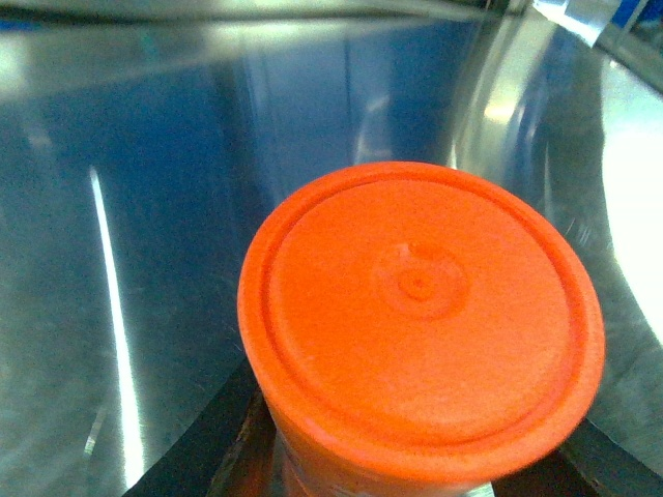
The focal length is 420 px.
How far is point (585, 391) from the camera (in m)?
0.056
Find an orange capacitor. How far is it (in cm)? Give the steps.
Location: (419, 322)
Edge pixels: (254, 374), (588, 278)
Apparent size = √((588 − 254)² + (374 − 278)²) = 348 px
True size ≈ 5.1 cm
Distance = focal length × true size / apparent size = 420 × 5.1 / 348 = 6.2 cm
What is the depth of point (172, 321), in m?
0.184
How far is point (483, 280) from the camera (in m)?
0.062
